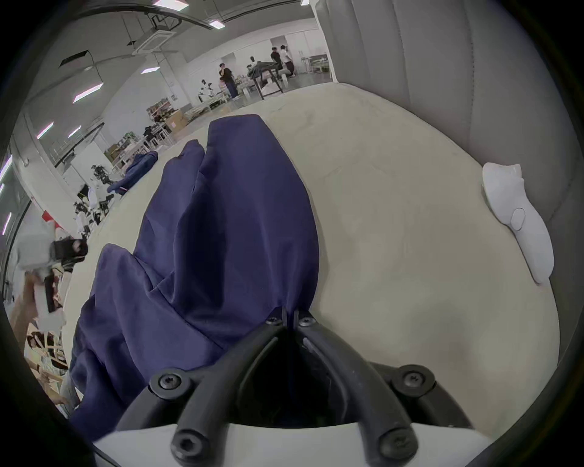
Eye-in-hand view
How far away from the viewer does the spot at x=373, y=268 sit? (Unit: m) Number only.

0.110

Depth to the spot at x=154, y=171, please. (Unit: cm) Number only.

46.0

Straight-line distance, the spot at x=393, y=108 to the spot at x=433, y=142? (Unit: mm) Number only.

152

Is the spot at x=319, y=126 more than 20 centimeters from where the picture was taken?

Yes

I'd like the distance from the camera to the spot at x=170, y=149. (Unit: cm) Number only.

59.1

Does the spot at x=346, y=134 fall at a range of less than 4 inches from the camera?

No

